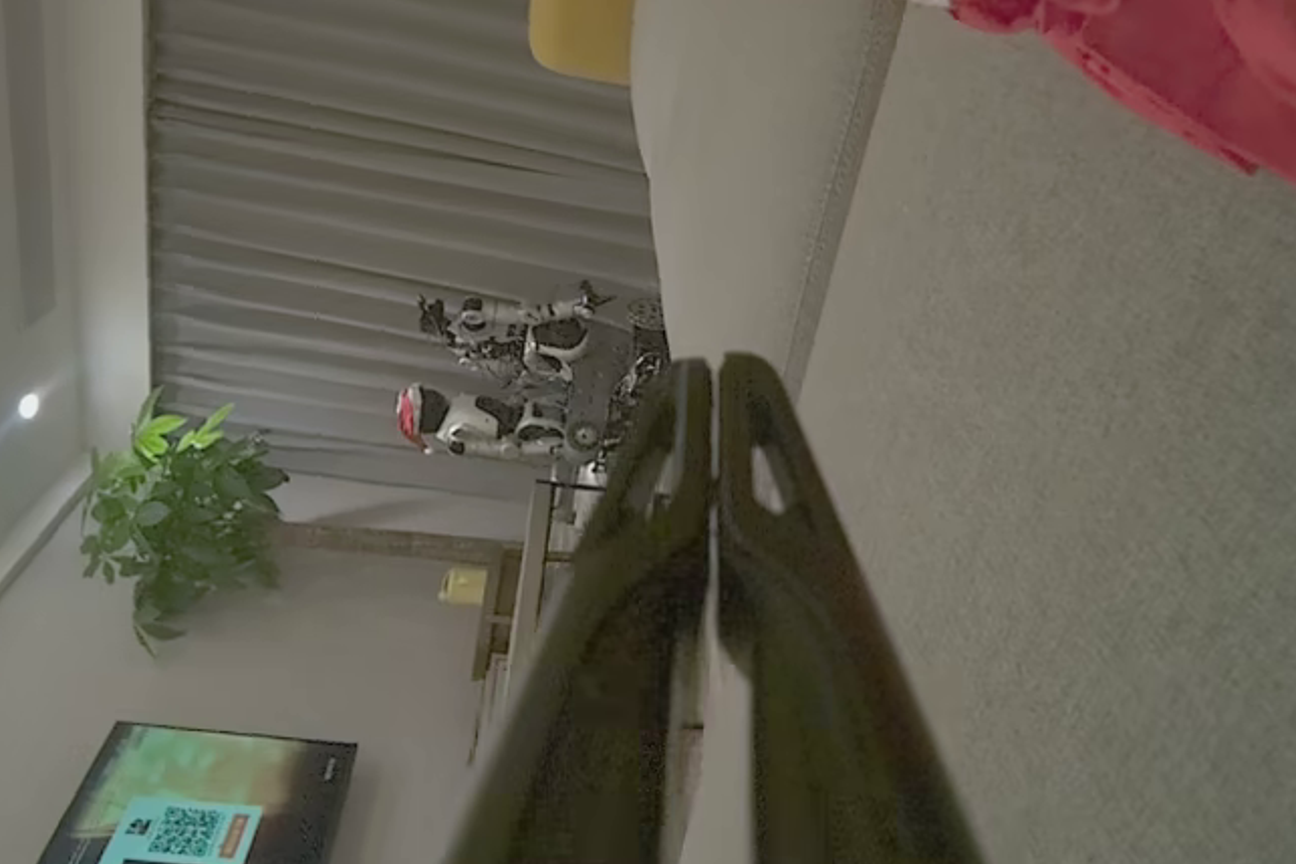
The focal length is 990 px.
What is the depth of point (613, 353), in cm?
373.7
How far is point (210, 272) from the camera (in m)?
4.041
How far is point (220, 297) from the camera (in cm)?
407.5
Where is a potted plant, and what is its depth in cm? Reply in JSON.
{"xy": [180, 514], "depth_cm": 349.5}
